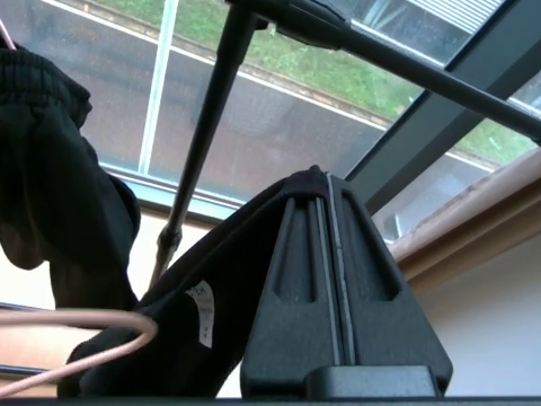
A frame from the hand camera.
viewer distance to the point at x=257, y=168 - 53.2 in
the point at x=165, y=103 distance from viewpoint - 44.3 in
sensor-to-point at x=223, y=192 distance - 59.1 in
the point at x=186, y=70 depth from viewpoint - 39.9 in
